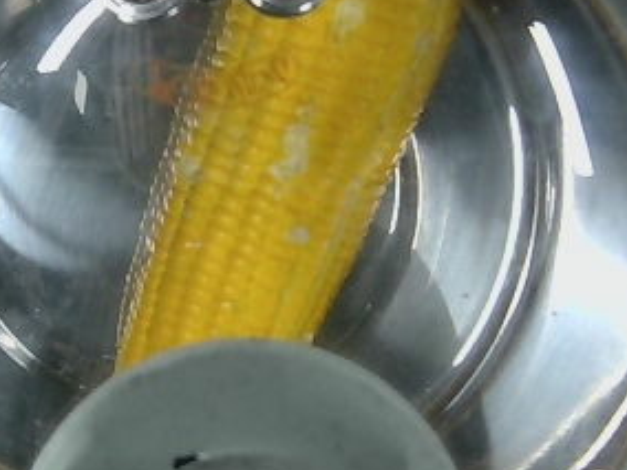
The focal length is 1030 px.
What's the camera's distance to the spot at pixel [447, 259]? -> 0.289 m
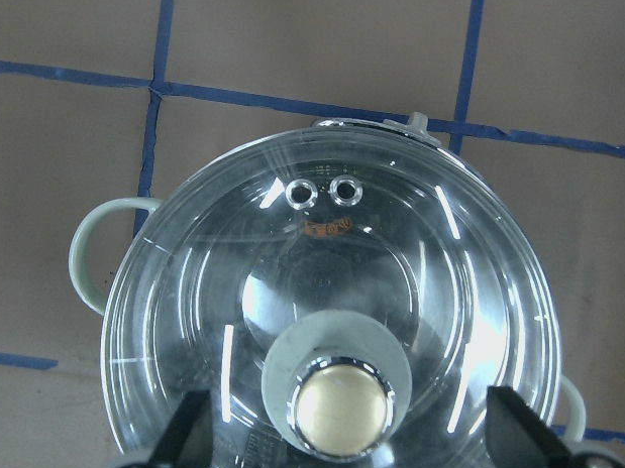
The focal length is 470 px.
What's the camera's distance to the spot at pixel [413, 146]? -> 0.206 m
